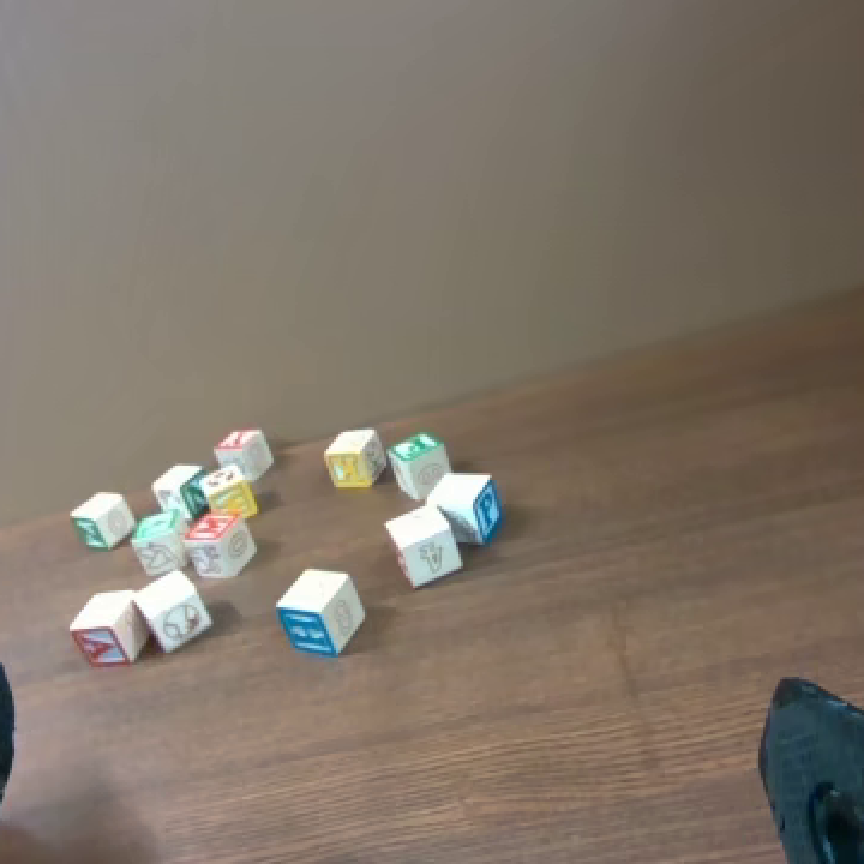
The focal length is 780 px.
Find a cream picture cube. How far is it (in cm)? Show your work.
Location: (318, 603)
Edge pixels: (297, 646), (346, 575)
Size in pixels = √((346 - 297)² + (646 - 575)²) = 86 px
Real size ≈ 4.4 cm
Distance from the camera = focal length · real size / size in pixels = 780 · 4.4 / 86 = 39.9 cm
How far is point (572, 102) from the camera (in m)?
0.537
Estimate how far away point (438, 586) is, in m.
0.422
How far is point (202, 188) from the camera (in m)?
0.558
